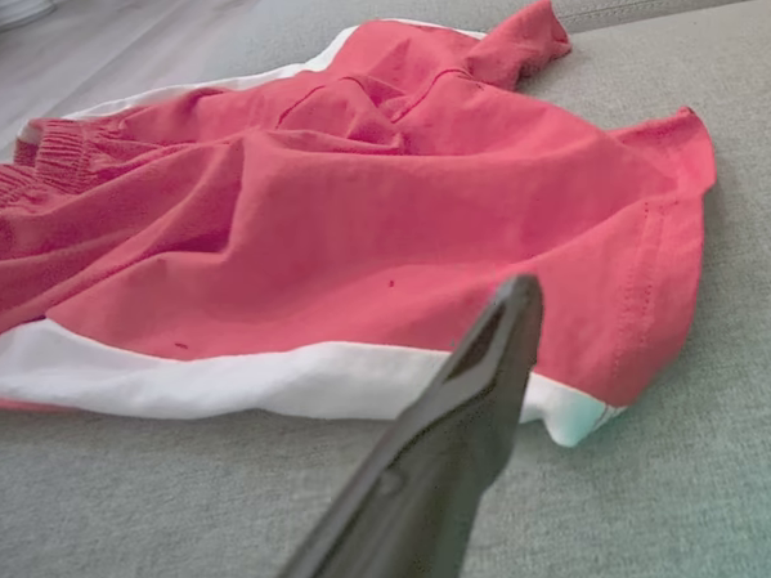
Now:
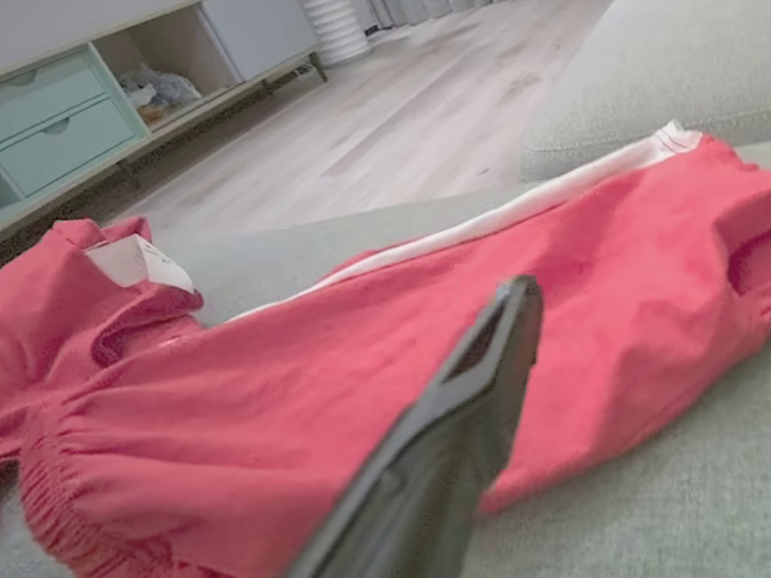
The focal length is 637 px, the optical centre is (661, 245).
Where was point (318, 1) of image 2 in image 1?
out of view
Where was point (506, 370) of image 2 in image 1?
on the gripper
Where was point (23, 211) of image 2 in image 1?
out of view
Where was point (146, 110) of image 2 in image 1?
out of view
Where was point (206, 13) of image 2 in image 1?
out of view
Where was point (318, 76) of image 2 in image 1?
out of view
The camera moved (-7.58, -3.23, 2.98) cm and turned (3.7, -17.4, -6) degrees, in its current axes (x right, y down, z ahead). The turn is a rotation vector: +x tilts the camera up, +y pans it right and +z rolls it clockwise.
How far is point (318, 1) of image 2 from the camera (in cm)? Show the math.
Same point in image 1: out of view, so can't triangulate
Depth by eye ≈ 296.4 cm
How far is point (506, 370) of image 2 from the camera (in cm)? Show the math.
Same point in image 1: it moves with the camera, so can't triangulate
Depth by eye ≈ 8.8 cm
